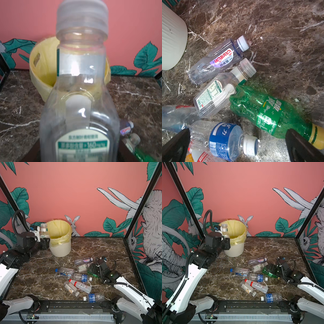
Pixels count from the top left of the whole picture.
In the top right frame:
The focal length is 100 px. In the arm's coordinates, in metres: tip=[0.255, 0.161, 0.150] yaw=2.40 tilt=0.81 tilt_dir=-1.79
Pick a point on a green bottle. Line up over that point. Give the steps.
Green bottle: pixel (268, 116)
Spot straight below the gripper: (258, 120)
Gap right in the image ≈ 0.018 m
Gap up in the image ≈ 0.007 m
Image right, in the arm's axes = (cos(yaw), sin(yaw)) = (cos(2.40), sin(2.40)) = (-0.737, 0.675)
Image up, in the arm's axes = (-sin(yaw), cos(yaw)) = (-0.675, -0.737)
Move = gap right × image right + gap up × image up = 0.018 × (-0.737, 0.675) + 0.007 × (-0.675, -0.737) = (-0.018, 0.007) m
Target = tip + move = (0.255, 0.161) + (-0.018, 0.007) = (0.237, 0.168) m
Length of the move = √((-0.018)² + 0.007²) = 0.019 m
Lined up before moving (within 0.02 m)? 0.019 < 0.02, so yes
